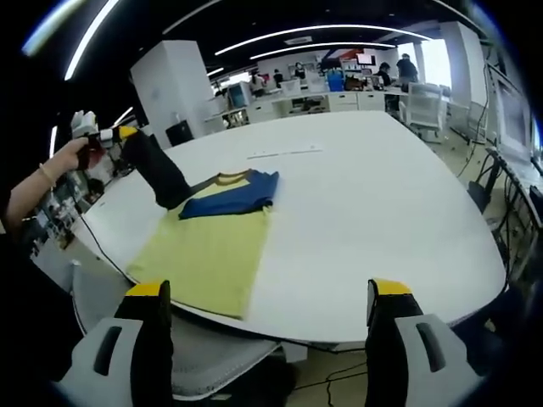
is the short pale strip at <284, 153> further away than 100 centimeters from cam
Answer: no
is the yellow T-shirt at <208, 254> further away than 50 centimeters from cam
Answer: no
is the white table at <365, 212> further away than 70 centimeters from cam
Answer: no
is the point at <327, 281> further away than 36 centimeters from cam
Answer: no
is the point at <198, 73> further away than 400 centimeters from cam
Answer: no
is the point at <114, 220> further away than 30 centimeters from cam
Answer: yes
